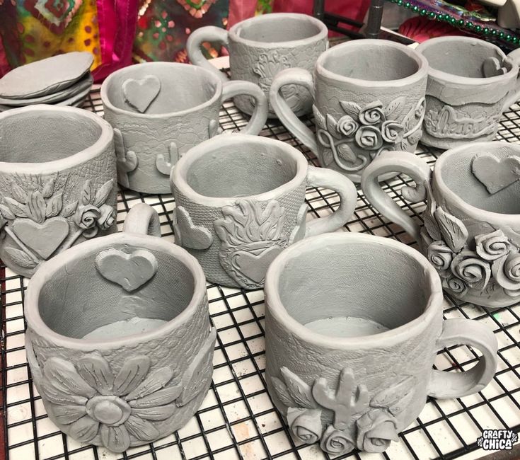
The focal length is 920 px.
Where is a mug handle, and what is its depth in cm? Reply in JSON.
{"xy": [407, 191], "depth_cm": 58.2}
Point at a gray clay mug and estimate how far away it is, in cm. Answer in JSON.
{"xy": [120, 337], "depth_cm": 44.6}
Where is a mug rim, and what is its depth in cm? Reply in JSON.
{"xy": [102, 245], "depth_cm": 50.7}
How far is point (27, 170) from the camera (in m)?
0.545
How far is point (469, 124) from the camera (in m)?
0.682
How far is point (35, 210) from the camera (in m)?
0.559
